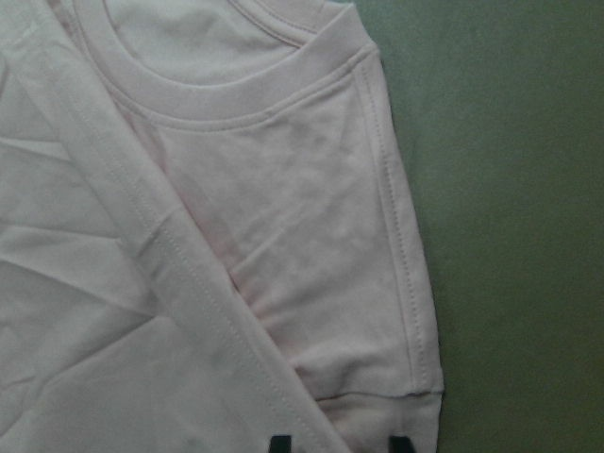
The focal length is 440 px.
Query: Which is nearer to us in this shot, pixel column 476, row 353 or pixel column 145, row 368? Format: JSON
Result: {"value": "pixel column 476, row 353"}
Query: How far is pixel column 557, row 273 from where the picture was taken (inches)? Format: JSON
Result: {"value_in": 6.1}
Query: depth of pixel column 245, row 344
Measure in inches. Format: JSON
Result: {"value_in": 6.9}
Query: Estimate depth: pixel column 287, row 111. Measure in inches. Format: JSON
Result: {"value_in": 7.3}
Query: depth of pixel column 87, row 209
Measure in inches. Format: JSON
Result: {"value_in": 8.1}
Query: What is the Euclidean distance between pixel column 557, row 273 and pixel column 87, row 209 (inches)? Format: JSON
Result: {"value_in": 7.9}
